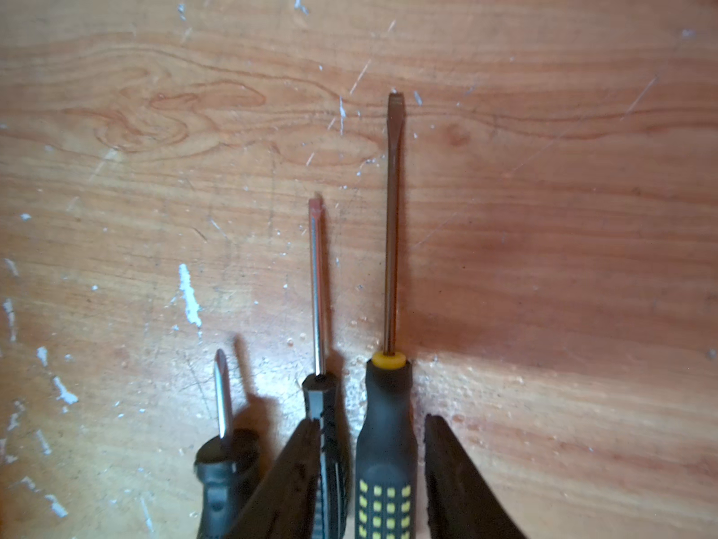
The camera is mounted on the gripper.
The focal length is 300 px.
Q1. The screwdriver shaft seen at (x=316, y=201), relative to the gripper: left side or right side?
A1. left

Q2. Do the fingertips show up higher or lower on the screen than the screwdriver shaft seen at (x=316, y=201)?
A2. lower

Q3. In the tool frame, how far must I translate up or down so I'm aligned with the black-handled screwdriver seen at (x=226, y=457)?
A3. 0.034 metres down

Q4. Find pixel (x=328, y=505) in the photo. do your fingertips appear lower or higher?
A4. higher

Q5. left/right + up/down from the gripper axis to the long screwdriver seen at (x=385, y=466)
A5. 0.004 metres right; 0.025 metres down

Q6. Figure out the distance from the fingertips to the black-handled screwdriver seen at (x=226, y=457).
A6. 0.071 metres

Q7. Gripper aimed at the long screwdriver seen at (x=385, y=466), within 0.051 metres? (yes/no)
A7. yes

